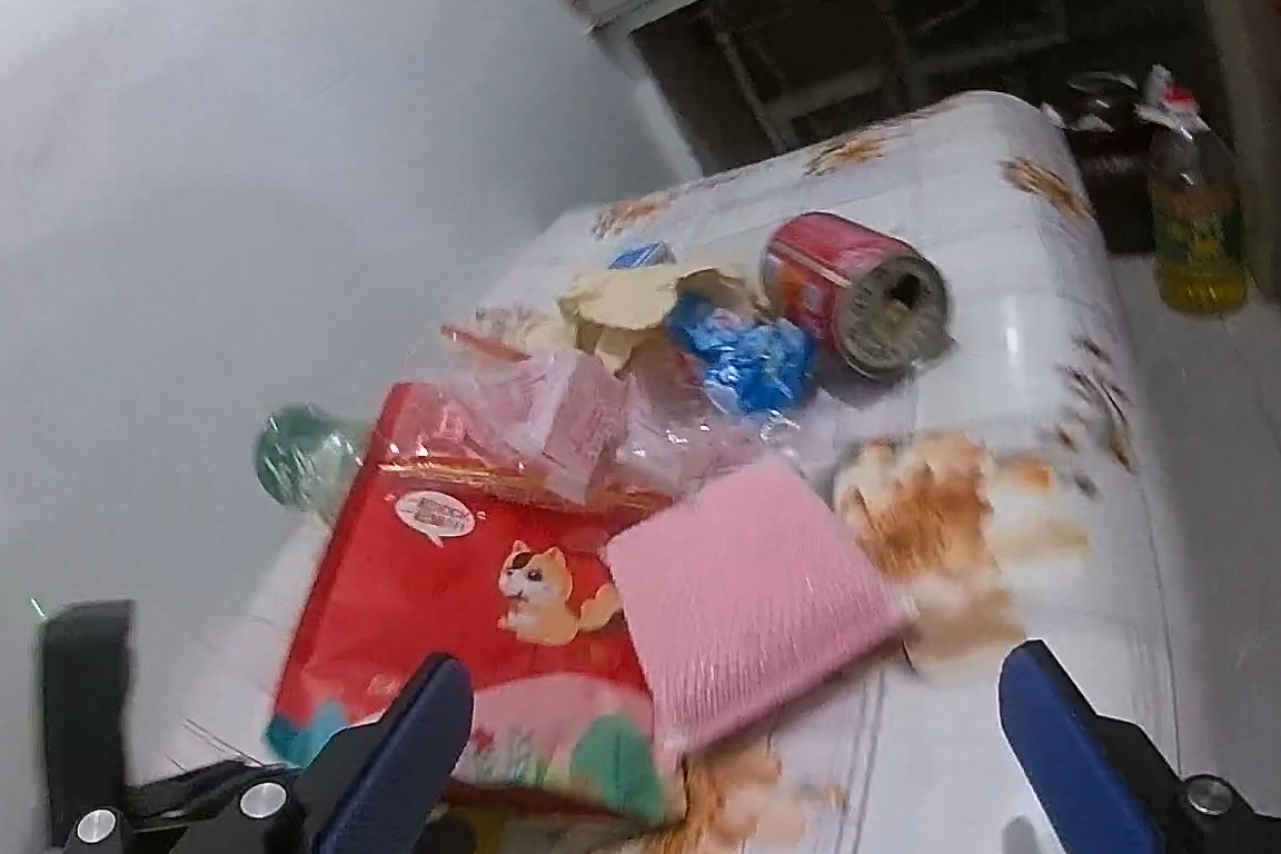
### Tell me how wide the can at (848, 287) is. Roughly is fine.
It measures about 6 cm.

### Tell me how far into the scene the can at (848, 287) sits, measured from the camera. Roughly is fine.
Roughly 28 cm from the viewpoint.

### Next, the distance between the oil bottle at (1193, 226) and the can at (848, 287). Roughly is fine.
Around 85 cm.

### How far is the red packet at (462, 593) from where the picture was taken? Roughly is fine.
23 cm.

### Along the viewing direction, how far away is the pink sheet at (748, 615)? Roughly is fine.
Roughly 21 cm.

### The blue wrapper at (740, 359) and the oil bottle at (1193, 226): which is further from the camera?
The oil bottle, by depth.

